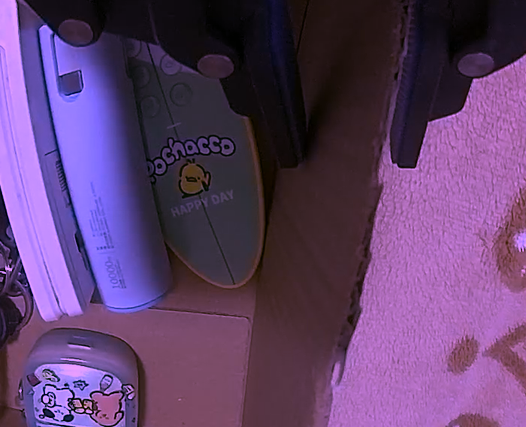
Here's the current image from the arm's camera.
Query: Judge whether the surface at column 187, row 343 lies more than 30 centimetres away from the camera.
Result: No.
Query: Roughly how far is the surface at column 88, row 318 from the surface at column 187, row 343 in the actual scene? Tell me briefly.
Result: About 4.7 centimetres apart.
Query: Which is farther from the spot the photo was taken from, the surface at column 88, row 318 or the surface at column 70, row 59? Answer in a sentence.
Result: The more distant is the surface at column 88, row 318.
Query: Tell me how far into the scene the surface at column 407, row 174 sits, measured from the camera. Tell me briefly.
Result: 19.9 centimetres.
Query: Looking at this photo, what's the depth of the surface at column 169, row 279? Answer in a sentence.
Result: That's 17.0 centimetres.
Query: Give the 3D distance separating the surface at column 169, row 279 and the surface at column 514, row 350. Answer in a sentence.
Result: It comes to 21.3 centimetres.
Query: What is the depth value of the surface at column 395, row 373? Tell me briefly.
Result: Estimated at 23.2 centimetres.
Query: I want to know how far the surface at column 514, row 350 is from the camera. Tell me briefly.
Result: Around 24.7 centimetres.
